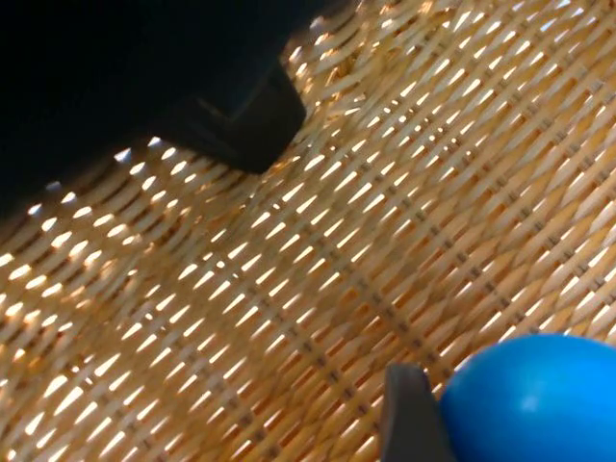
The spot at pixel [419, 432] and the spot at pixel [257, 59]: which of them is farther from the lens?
spot at pixel [257, 59]

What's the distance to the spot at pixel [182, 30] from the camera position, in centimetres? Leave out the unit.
12.9

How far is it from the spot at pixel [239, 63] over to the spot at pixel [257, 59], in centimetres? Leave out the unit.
0.5

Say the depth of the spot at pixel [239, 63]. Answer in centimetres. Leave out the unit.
13.9

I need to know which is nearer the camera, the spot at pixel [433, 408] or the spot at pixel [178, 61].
spot at pixel [433, 408]

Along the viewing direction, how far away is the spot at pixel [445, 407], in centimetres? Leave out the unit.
11.2

